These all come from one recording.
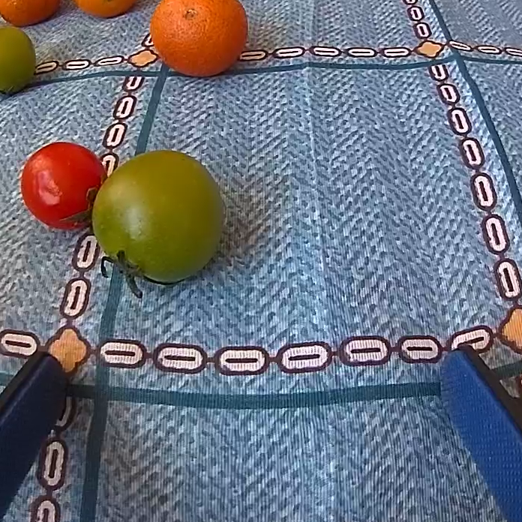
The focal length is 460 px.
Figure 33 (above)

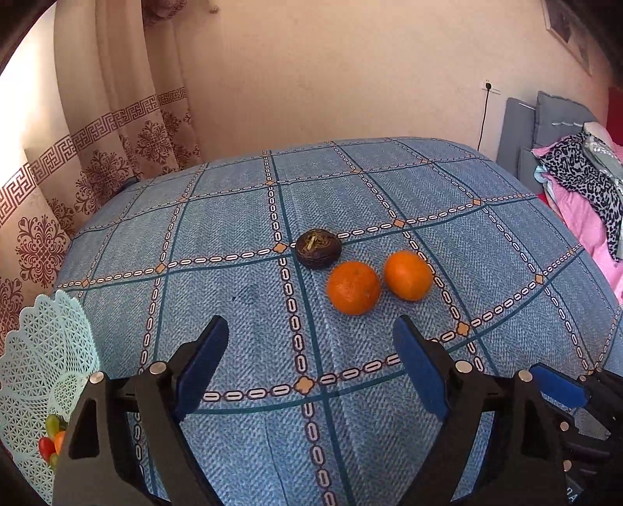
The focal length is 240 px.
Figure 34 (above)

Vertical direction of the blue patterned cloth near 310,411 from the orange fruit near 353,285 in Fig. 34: down
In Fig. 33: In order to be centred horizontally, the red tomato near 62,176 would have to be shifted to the right.
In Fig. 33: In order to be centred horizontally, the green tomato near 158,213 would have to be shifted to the right.
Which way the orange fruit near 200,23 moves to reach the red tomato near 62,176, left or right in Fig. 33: left.
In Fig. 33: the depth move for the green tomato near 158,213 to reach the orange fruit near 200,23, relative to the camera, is farther
